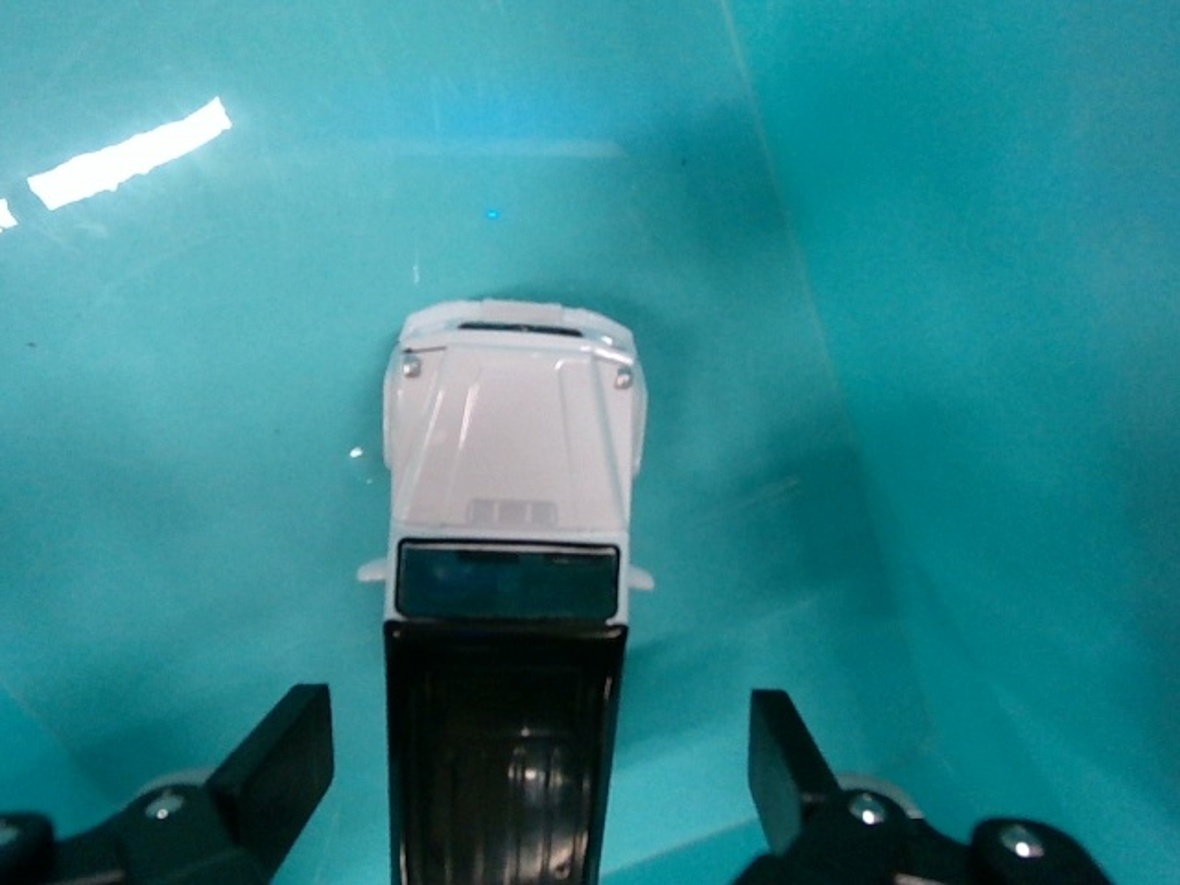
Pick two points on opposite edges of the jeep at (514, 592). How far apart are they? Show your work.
Physical span ≈ 4.4 cm
Opposite edges: (384, 592), (627, 592)
Apparent span = 627 − 384 = 243 px
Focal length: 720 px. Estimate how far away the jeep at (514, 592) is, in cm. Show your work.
Distance from the camera = focal length × physical span / apparent span = 720 × 4.4 / 243 = 13.0 cm
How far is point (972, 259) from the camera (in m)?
0.11
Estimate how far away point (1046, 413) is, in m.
0.11
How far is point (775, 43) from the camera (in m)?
0.14
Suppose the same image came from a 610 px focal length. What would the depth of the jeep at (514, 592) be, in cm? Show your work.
Distance from the camera = focal length × physical span / apparent span = 610 × 4.4 / 243 = 11.0 cm
